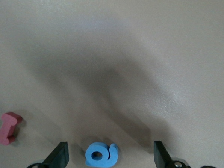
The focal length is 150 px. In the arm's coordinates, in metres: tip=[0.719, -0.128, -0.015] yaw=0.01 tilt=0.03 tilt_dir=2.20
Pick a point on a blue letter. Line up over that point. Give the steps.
Blue letter: pixel (101, 154)
Spot straight below the gripper: (111, 143)
Error right in the image ≈ -0.009 m
Error up in the image ≈ -0.006 m
Image right, in the arm's axes = (cos(yaw), sin(yaw)) = (cos(0.01), sin(0.01)) = (1.000, 0.010)
Image up, in the arm's axes = (-sin(yaw), cos(yaw)) = (-0.010, 1.000)
Move = error right * image right + error up * image up = -0.009 * (1.000, 0.010) + (-0.006) * (-0.010, 1.000) = (-0.009, -0.006) m
Target = tip + move = (0.719, -0.128) + (-0.009, -0.006) = (0.710, -0.134) m
Distance to move = sqrt((-0.009)^2 + (-0.006)^2) = 0.011 m
Lined up already (within 0.02 m)? 0.011 < 0.02, so yes
